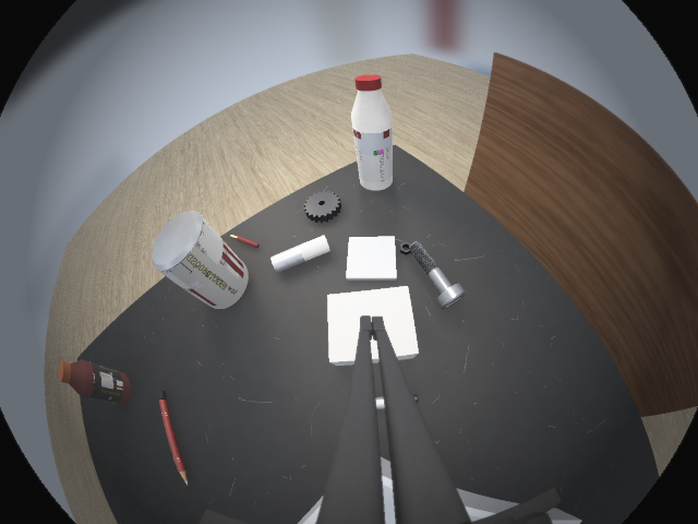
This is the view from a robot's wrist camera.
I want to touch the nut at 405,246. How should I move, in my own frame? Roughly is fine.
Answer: 5 cm to the right, then 2 cm up, then 14 cm forward
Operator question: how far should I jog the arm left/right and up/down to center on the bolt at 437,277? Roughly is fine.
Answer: 7 cm to the right, then 0 cm up
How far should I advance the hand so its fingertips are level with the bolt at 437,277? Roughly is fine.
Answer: 9 cm
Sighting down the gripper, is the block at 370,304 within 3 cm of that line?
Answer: yes
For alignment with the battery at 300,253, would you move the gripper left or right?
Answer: left
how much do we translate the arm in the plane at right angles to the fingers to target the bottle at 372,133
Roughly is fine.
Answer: 1 cm to the right, then 16 cm up
